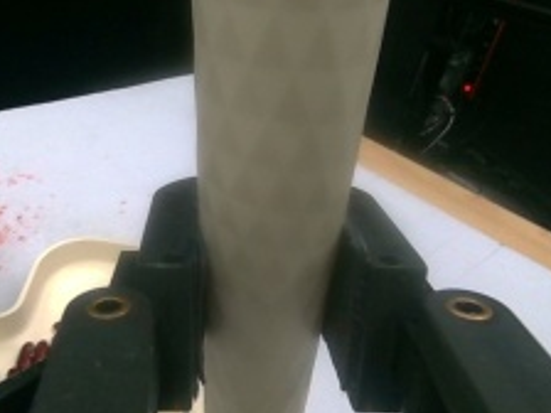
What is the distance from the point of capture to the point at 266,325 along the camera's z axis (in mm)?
89

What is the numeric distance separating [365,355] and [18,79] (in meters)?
1.211

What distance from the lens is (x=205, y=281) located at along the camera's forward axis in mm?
90

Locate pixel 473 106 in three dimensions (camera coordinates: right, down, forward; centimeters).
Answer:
(69.5, -35.4, 198.7)

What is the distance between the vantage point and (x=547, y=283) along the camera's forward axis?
420 mm

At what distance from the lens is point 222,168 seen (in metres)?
0.076

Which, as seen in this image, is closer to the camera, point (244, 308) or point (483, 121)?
point (244, 308)

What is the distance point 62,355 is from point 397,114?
5.262 feet

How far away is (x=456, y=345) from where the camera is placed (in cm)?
6.6

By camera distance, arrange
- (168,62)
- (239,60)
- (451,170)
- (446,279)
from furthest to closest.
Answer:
(451,170), (168,62), (446,279), (239,60)

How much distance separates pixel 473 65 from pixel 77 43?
1.362m

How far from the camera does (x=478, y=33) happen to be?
6.191ft

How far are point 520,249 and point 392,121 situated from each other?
1.168m

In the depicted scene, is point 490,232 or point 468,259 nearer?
point 468,259

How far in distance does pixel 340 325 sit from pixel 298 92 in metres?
0.039

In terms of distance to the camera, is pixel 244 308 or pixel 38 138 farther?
pixel 38 138

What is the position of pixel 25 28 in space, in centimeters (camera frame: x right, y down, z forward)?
(-52.5, -37.6, 107.1)

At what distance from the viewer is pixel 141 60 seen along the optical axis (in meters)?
1.401

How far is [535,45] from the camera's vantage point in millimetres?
1772

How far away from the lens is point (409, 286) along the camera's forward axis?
0.255 ft

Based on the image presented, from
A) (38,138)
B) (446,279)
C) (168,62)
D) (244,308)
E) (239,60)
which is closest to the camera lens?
(239,60)

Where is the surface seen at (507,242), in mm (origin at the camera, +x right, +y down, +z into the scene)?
(200, 31, 490)

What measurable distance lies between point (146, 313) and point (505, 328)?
4.5 centimetres
